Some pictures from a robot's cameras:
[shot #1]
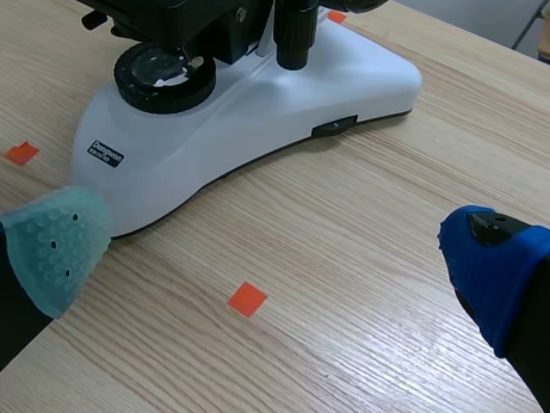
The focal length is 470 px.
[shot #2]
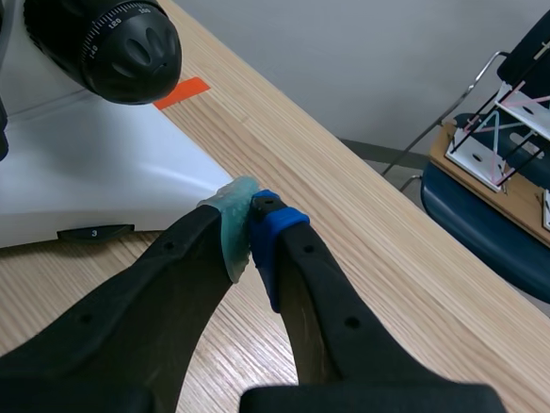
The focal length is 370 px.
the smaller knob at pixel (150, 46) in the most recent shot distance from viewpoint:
16 centimetres
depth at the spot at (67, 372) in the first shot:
28 centimetres
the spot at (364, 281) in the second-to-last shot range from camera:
32 centimetres
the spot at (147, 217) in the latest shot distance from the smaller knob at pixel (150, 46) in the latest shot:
11 centimetres
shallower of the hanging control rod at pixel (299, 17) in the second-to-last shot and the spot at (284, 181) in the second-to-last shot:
the hanging control rod at pixel (299, 17) in the second-to-last shot
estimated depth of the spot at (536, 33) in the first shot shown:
123 centimetres
